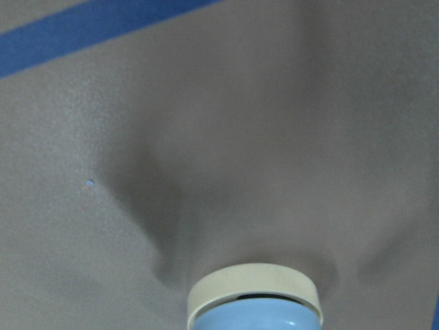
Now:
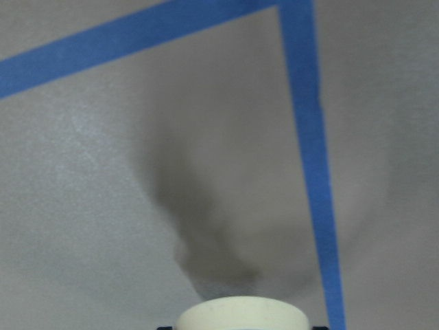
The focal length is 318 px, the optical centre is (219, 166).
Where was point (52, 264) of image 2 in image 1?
[150, 237]
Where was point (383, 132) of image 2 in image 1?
out of view
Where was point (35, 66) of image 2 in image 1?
out of view
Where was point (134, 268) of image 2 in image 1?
[239, 244]
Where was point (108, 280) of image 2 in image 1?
[207, 257]
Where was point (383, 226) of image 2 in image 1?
out of view
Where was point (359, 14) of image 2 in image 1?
out of view
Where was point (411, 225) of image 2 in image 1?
out of view
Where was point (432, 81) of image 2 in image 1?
out of view
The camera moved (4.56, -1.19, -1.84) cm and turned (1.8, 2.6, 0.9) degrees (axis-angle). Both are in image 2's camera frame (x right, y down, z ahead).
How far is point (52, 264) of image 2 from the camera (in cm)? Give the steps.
In image 1: (150, 237)
Lens distortion: small
Without the rotation = (150, 237) rotated by (-1.8, -2.6, -0.9) degrees = (135, 250)
Shift in x = 135 - 52 = 83 px
Pixels from centre = 135 - 219 = -84 px
Depth = (focal length * move right - pixels from centre * move ahead) / shift = (318 * 4.56 - (-84) * (-1.84)) / 83 = (1450.08 - 154.56) / 83 = 1295.52 / 83 = 15.6 cm
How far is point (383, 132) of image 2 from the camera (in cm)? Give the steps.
In image 1: out of view, so can't triangulate
Estimated depth: about 12.4 cm
